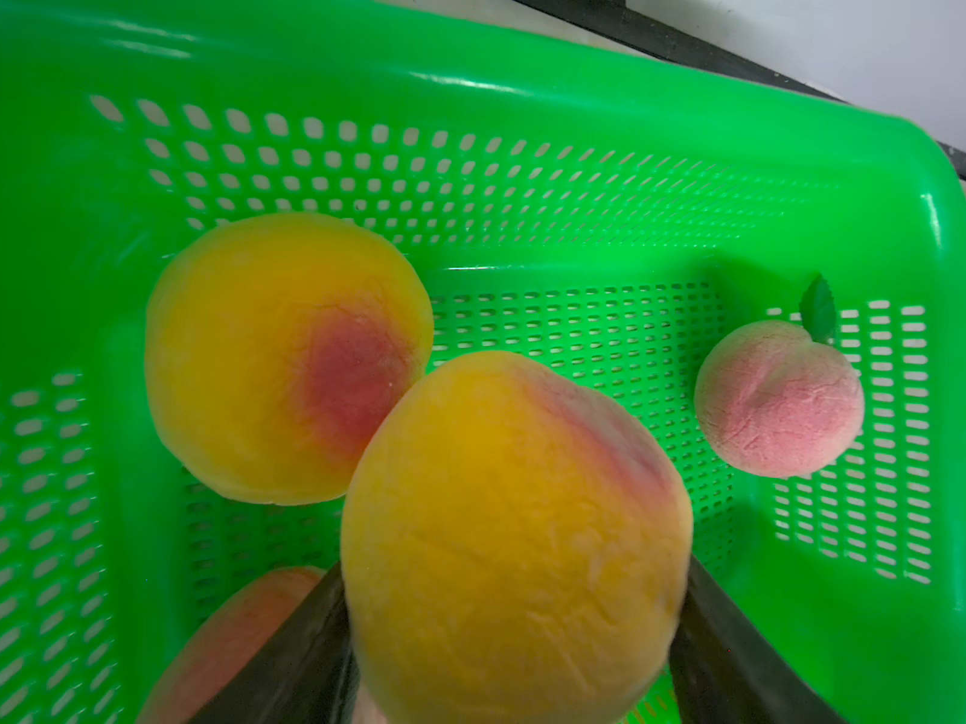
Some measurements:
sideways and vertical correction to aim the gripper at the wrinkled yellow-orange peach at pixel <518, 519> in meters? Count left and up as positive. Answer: (-0.002, 0.033)
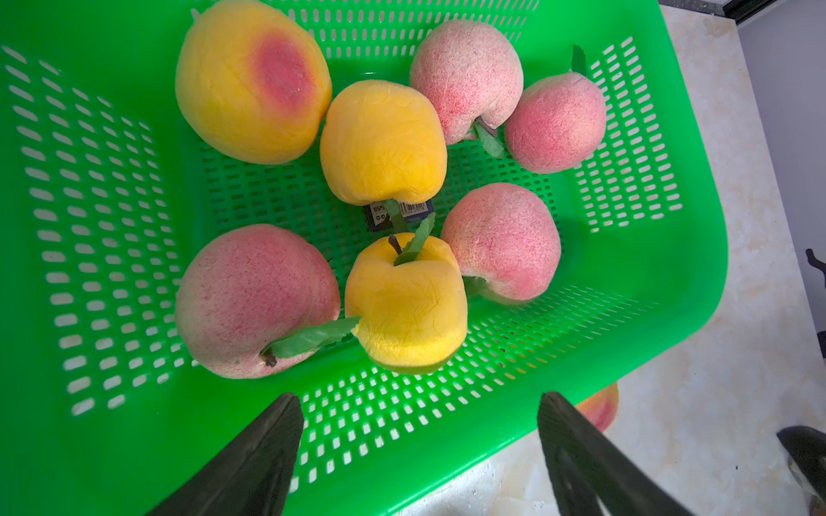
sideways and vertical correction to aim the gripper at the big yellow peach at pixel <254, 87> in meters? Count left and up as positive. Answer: (0.074, 0.090)
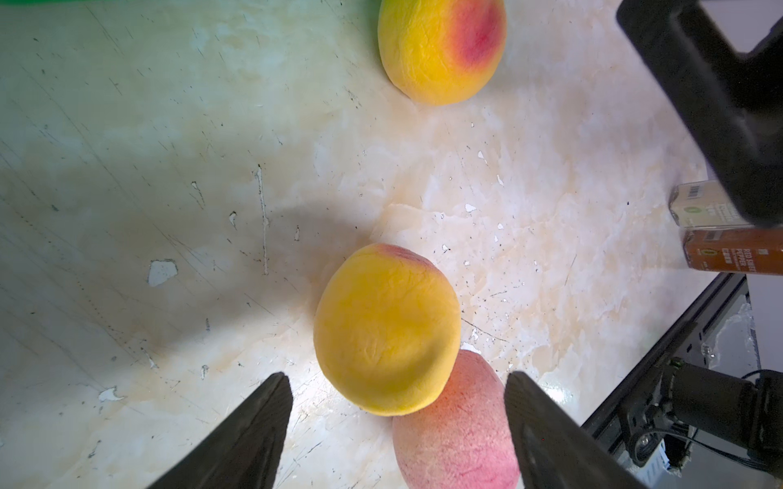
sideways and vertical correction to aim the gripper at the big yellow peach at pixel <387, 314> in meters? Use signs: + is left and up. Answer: (0.003, 0.012)
